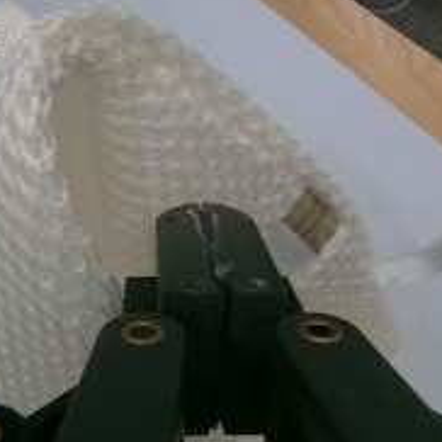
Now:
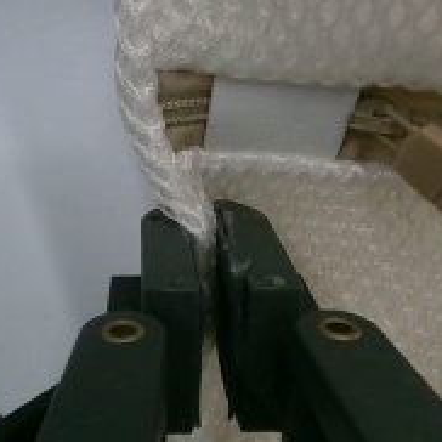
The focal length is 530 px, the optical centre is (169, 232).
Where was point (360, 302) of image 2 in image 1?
out of view
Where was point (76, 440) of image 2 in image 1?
on the gripper
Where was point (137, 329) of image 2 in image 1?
on the gripper
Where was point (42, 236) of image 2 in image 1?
out of view
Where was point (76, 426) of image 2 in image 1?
on the gripper
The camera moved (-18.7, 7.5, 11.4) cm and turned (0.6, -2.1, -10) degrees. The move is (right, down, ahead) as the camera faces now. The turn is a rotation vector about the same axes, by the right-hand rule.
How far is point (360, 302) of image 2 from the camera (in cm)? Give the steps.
Same point in image 1: out of view, so can't triangulate
Depth ≈ 13.2 cm
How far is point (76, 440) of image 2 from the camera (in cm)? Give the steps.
Same point in image 1: it moves with the camera, so can't triangulate
Depth ≈ 5.3 cm
